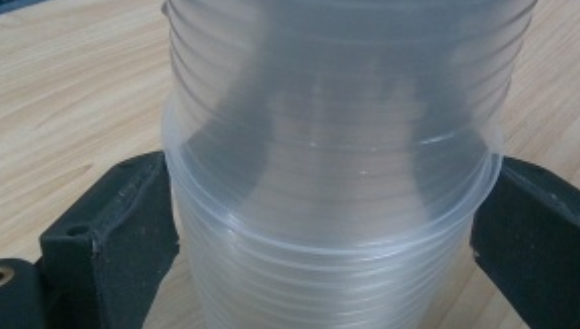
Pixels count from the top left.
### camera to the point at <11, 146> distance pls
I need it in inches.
Maybe 8.9 inches.

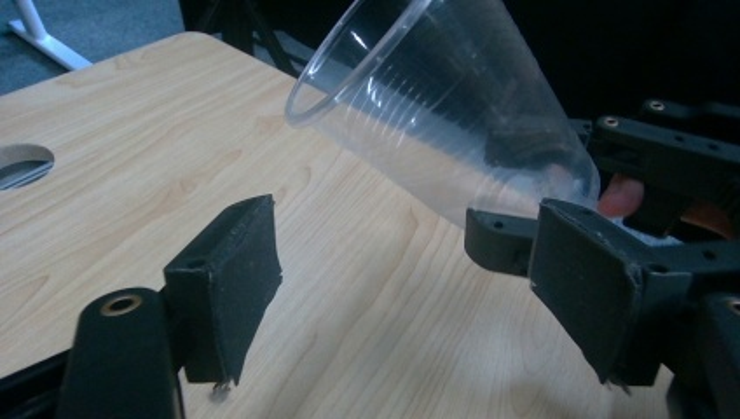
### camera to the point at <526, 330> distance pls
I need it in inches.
Maybe 10.6 inches.

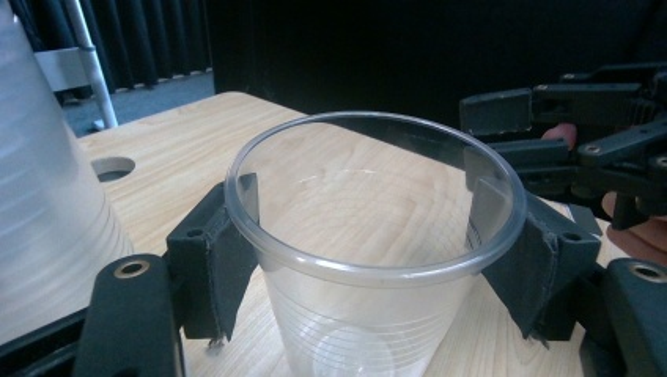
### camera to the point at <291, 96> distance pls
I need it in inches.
Maybe 59.3 inches.

